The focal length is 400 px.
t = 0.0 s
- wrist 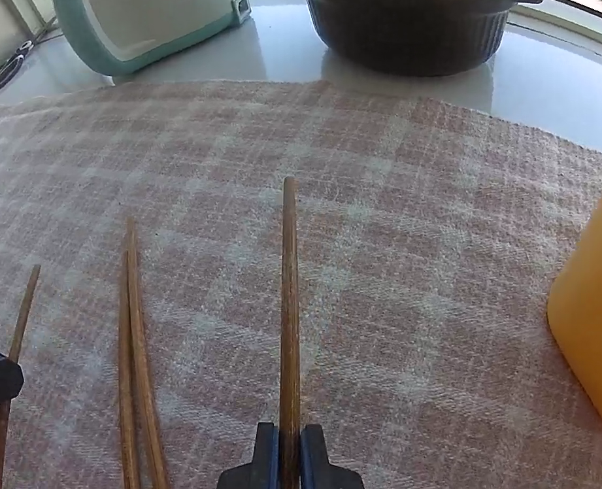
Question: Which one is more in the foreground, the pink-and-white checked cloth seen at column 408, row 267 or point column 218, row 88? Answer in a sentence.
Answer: It's the pink-and-white checked cloth seen at column 408, row 267.

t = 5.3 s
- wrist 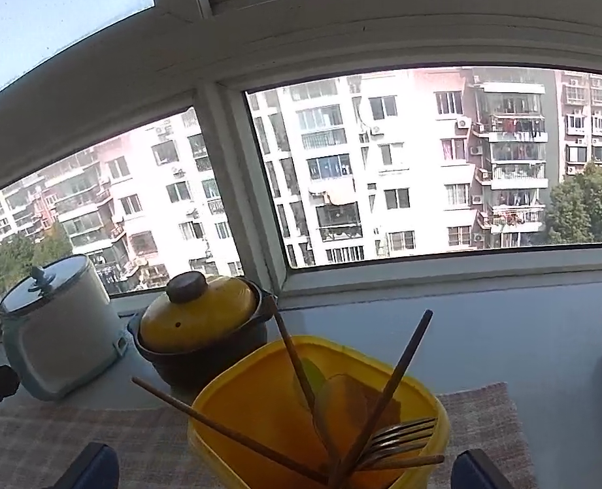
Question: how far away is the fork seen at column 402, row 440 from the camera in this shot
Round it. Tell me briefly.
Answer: Roughly 19 cm from the viewpoint.

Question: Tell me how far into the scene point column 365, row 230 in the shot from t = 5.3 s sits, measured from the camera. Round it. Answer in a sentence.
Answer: Its depth is about 59 cm.

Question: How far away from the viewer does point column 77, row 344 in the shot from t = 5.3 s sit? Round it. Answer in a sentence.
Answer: The depth is 48 cm.

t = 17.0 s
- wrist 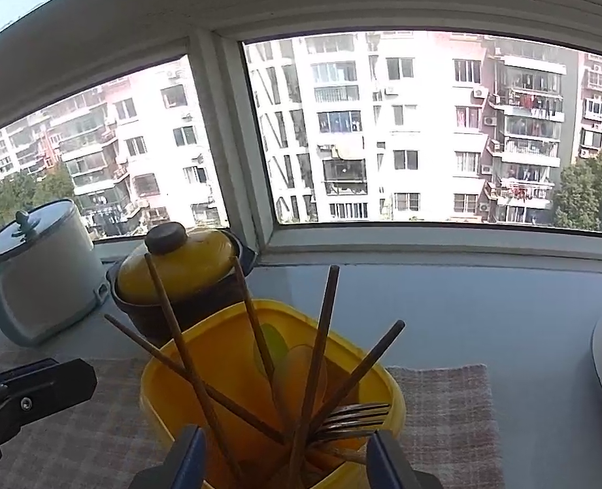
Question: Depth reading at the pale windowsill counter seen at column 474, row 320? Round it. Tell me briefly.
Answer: About 43 cm.

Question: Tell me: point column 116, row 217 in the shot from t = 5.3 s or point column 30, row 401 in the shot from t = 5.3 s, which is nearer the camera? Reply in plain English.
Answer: Closer: point column 30, row 401 in the shot from t = 5.3 s

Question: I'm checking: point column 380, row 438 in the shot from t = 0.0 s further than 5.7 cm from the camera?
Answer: yes

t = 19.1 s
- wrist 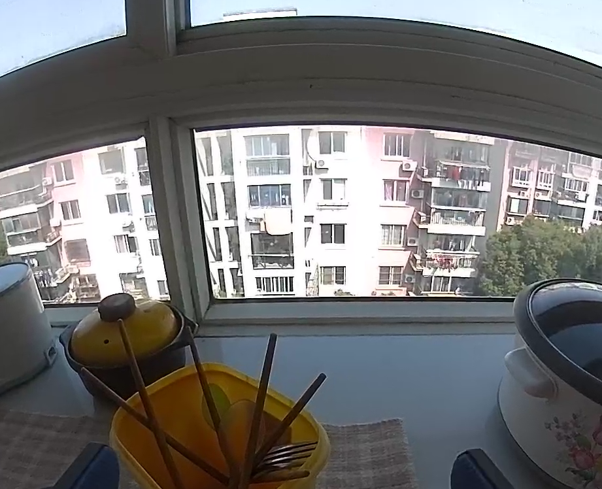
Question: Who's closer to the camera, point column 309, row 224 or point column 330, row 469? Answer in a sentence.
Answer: It's point column 330, row 469.

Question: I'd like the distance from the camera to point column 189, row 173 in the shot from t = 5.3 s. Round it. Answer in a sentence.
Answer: It's about 58 cm away.

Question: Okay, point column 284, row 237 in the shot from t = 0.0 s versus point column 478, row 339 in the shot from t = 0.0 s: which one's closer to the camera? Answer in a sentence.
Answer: Point column 478, row 339 in the shot from t = 0.0 s is the nearer one.

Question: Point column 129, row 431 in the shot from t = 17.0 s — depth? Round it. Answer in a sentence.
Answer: It's roughly 34 cm from the lens.

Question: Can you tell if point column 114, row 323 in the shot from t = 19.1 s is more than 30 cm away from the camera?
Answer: yes

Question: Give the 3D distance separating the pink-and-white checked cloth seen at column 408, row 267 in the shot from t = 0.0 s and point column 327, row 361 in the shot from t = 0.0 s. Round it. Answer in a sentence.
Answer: The distance is about 6 cm.

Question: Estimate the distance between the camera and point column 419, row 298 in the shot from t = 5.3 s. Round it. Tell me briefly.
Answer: Roughly 54 cm.

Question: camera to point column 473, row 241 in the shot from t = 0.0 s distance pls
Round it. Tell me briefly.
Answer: Around 18 cm.

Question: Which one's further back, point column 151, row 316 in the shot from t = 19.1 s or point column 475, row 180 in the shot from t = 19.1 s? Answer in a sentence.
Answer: Point column 475, row 180 in the shot from t = 19.1 s is farther.

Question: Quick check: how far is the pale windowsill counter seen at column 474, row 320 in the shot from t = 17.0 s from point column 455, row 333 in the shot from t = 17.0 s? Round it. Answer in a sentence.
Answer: It's about 4 cm.

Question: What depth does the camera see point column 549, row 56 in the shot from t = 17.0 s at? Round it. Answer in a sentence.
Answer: That's 41 cm.

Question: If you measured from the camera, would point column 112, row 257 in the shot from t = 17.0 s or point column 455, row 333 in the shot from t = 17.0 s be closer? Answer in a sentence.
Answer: The nearer one is point column 455, row 333 in the shot from t = 17.0 s.

